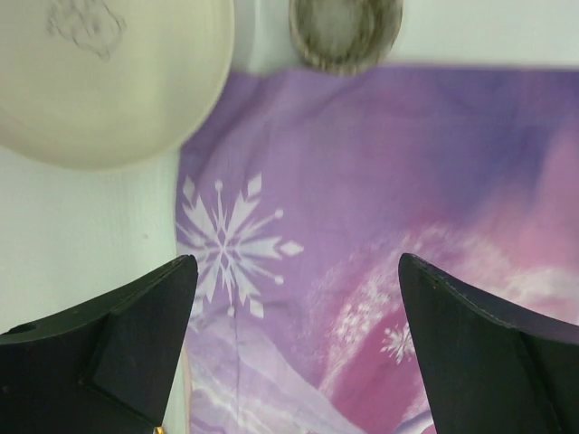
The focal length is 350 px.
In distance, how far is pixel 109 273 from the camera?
28.7cm

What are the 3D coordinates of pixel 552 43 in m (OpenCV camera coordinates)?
(0.197, -0.133, 0.267)

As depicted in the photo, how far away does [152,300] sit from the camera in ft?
0.35

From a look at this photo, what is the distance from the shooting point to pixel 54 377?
0.06m

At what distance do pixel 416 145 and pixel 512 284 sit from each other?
0.16m

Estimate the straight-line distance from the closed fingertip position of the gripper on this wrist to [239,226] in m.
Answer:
0.14

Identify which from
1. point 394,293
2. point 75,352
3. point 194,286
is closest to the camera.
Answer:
point 75,352

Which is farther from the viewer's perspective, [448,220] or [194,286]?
[448,220]

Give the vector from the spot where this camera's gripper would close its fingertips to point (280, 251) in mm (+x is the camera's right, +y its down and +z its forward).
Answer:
(-13, 9, 145)

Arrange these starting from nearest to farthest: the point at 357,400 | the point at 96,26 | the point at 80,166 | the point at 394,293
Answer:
the point at 96,26 → the point at 80,166 → the point at 394,293 → the point at 357,400

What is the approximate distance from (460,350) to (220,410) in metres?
0.30

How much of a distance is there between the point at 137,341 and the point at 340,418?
313mm

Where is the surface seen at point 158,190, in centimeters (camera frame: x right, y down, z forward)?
(-10.4, -2.1, 27.2)

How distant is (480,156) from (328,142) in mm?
127

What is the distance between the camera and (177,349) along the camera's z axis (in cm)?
12.8

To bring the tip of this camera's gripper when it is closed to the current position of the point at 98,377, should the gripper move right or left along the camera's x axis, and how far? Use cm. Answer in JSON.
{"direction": "left", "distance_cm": 4.5}

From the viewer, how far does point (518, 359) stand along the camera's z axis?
68mm

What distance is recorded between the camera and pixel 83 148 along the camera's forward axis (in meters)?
0.26

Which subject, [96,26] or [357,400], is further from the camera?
[357,400]

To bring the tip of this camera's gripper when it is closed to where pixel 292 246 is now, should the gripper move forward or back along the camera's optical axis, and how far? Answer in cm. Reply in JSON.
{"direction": "forward", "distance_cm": 14.4}

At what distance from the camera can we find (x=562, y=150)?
0.29 meters

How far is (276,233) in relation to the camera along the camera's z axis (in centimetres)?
28.9

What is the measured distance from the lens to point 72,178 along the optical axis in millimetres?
264

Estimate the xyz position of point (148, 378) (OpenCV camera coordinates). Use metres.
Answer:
(-0.043, 0.047, 0.103)

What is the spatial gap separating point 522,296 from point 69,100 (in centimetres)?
41.0

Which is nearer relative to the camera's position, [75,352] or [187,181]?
[75,352]

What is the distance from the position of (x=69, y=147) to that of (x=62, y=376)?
241mm
